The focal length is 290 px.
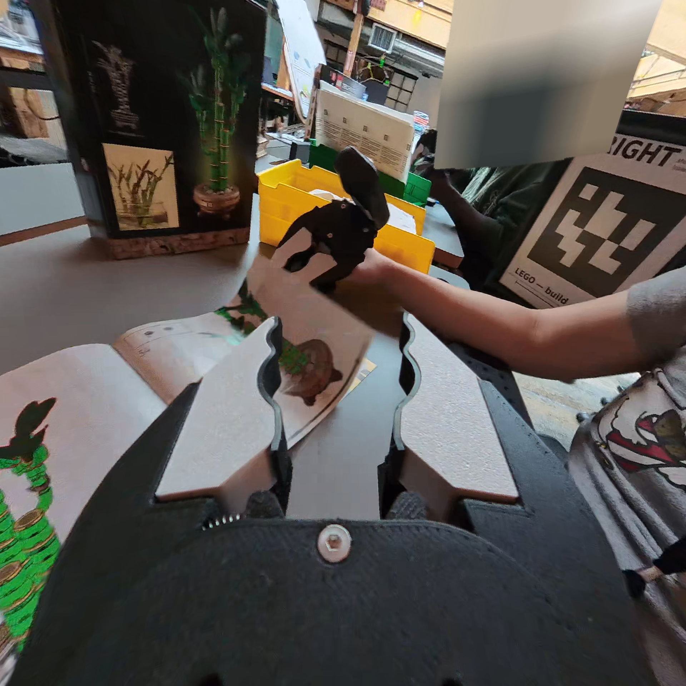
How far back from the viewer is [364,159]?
0.856 feet

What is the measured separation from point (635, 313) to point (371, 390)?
311 millimetres

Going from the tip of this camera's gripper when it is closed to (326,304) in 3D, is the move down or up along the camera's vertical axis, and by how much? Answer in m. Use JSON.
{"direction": "up", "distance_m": 0.029}

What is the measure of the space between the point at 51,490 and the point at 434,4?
762.6cm

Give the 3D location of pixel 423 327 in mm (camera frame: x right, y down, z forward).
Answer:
(33, -7, 120)

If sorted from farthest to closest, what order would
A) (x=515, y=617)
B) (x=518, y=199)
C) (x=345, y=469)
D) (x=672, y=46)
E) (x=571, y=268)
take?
1. (x=672, y=46)
2. (x=518, y=199)
3. (x=571, y=268)
4. (x=345, y=469)
5. (x=515, y=617)

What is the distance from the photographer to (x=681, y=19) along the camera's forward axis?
363.0cm

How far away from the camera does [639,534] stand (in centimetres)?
25.1

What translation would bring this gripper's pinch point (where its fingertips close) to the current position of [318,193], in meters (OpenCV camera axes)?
(-0.043, -0.257, 0.368)

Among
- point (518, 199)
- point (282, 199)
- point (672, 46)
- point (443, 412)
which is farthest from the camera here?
point (672, 46)

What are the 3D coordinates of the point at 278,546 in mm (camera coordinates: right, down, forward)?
(-11, 35, 50)

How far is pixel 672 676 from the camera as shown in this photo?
20.2 centimetres

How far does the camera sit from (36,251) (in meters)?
0.31

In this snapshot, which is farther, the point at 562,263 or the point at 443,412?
the point at 562,263

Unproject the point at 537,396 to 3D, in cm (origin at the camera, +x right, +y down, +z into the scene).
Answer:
(112.1, 30.9, 165.5)

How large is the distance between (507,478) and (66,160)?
310.1cm

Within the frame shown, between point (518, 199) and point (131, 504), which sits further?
point (518, 199)

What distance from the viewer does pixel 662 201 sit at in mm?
377

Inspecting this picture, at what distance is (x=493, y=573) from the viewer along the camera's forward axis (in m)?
0.05

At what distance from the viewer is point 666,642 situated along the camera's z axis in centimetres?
21.0

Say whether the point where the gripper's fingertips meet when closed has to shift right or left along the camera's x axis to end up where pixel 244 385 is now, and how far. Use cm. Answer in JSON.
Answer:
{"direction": "left", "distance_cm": 3.0}

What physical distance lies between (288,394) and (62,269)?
0.27 metres

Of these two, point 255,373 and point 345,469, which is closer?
point 255,373

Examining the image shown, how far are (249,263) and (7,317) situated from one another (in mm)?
252

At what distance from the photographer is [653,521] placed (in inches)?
9.90

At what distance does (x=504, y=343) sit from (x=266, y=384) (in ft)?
1.28

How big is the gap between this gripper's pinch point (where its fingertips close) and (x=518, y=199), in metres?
0.89
